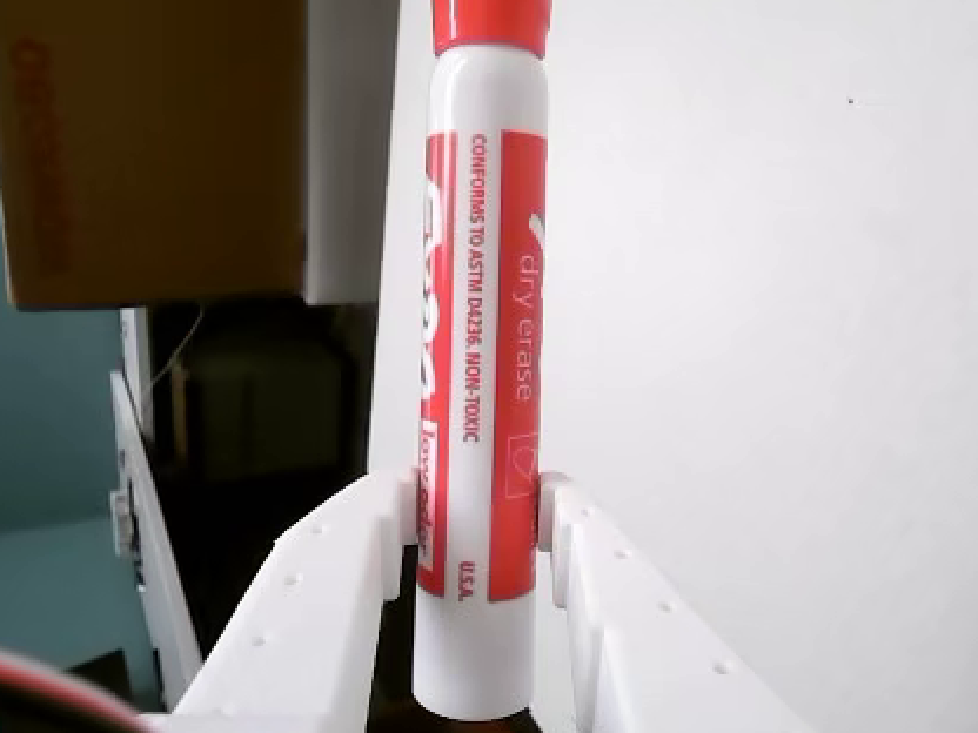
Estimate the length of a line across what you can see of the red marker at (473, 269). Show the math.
Actual span ≈ 2.2 cm
Endpoints: (424, 269), (541, 271)
Span in the image = √((541 - 424)² + (271 - 269)²) = 117 px
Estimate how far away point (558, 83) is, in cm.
33.7
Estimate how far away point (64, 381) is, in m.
3.32
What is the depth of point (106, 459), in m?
3.54
